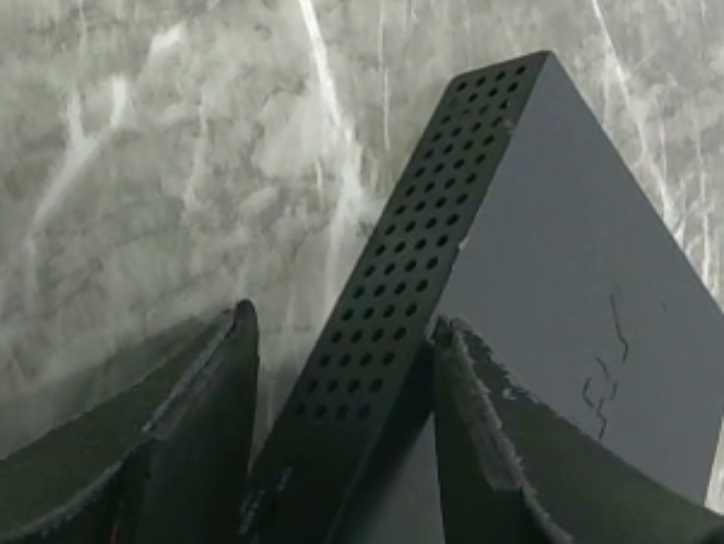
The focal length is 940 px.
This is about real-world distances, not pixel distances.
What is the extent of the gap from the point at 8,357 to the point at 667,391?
14.2 centimetres

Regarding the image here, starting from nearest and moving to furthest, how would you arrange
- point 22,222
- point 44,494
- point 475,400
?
point 44,494 < point 475,400 < point 22,222

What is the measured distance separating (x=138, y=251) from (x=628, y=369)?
108 mm

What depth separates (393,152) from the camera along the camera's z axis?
188 millimetres

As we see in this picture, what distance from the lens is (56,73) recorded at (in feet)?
0.449

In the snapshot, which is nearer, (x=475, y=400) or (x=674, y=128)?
(x=475, y=400)

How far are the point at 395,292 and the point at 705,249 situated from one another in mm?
156

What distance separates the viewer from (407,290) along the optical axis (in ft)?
0.538

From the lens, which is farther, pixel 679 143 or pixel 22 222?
pixel 679 143

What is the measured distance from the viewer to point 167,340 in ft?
0.481

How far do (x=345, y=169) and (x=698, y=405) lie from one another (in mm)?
105

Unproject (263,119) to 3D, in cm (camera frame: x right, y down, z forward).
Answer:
(-1.7, -2.7, 16.4)

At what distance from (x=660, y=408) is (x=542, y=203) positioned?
2.27 inches

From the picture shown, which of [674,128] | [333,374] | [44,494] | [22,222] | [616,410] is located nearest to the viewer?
[44,494]

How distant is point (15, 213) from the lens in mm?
131

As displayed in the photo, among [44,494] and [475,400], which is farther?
[475,400]

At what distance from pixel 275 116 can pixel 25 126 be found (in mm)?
47

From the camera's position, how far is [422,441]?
15.4 cm

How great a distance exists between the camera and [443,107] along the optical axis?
19.7 cm

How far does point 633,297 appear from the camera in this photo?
0.203 m

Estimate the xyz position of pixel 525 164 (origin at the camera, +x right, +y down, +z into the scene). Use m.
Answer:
(0.031, -0.021, 0.180)

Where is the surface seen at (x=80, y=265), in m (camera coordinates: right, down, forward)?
(-0.041, -0.001, 0.137)

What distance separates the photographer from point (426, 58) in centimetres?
19.8
